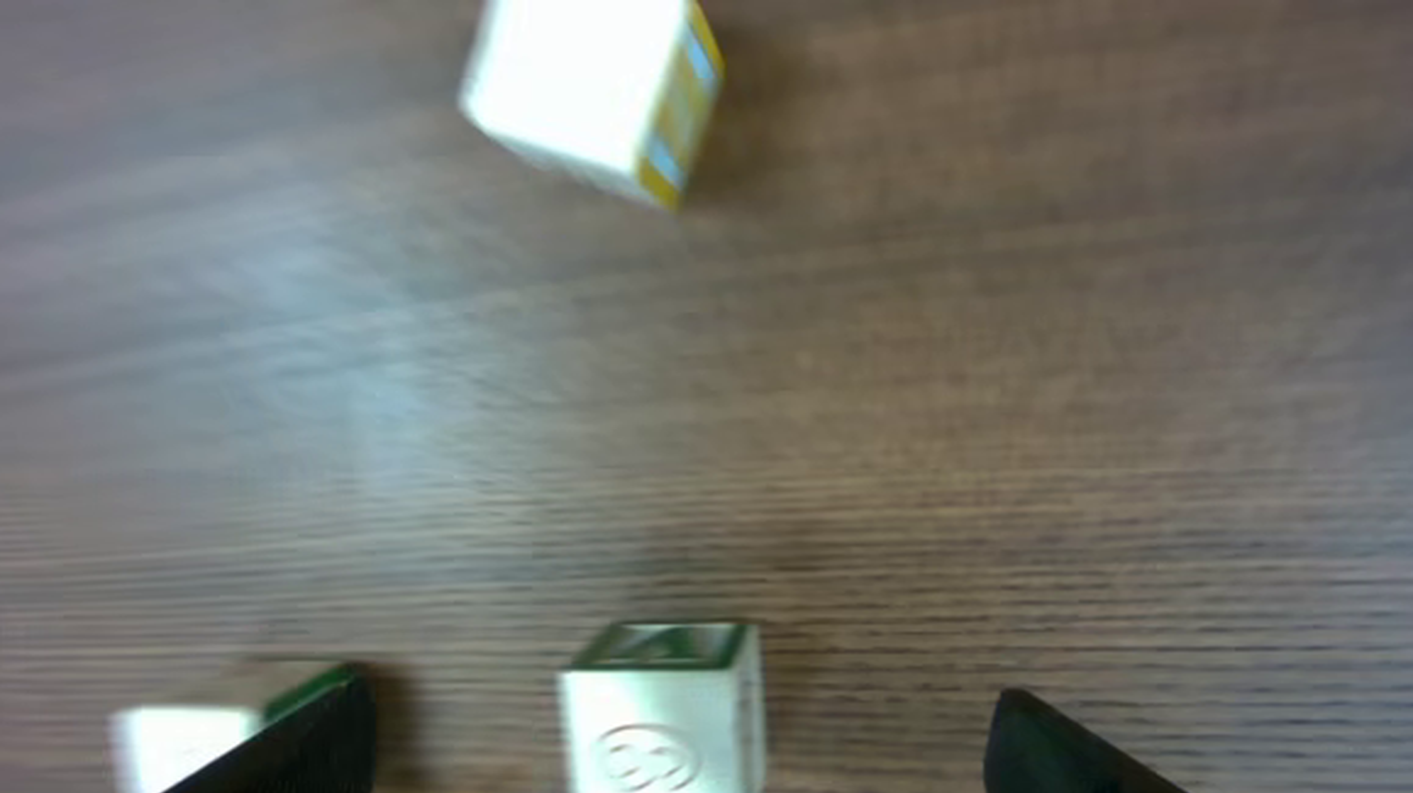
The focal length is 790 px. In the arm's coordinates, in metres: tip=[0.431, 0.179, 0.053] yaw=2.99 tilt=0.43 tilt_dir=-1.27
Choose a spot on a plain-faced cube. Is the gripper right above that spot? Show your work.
Plain-faced cube: at (665, 681)
Where the gripper would land: (731, 622)
Error right in the image ≈ -0.009 m
Error up in the image ≈ -0.006 m
Image right, in the arm's axes = (cos(yaw), sin(yaw)) = (cos(2.99), sin(2.99)) = (-0.989, 0.151)
Image up, in the arm's axes = (-sin(yaw), cos(yaw)) = (-0.151, -0.989)
Move = error right × image right + error up × image up = -0.009 × (-0.989, 0.151) + (-0.006) × (-0.151, -0.989) = (0.010, 0.005) m
Goal = tip + move = (0.431, 0.179) + (0.010, 0.005) = (0.441, 0.184) m
Length of the move = √(0.010² + 0.005²) = 0.011 m
Lined up (within 0.02 m)? 0.011 < 0.02, so yes
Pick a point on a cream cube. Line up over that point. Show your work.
Cream cube: at (594, 71)
Where the gripper would land: (731, 622)
Error right in the image ≈ -0.022 m
Error up in the image ≈ 0.092 m
Image right, in the arm's axes = (cos(yaw), sin(yaw)) = (cos(2.99), sin(2.99)) = (-0.989, 0.151)
Image up, in the arm's axes = (-sin(yaw), cos(yaw)) = (-0.151, -0.989)
Move = error right × image right + error up × image up = -0.022 × (-0.989, 0.151) + 0.092 × (-0.151, -0.989) = (0.008, -0.094) m
Goal = tip + move = (0.431, 0.179) + (0.008, -0.094) = (0.439, 0.085) m
Length of the move = √(0.008² + (-0.094)²) = 0.094 m
Lined up already (within 0.02 m)? 0.094 ≥ 0.02, so no
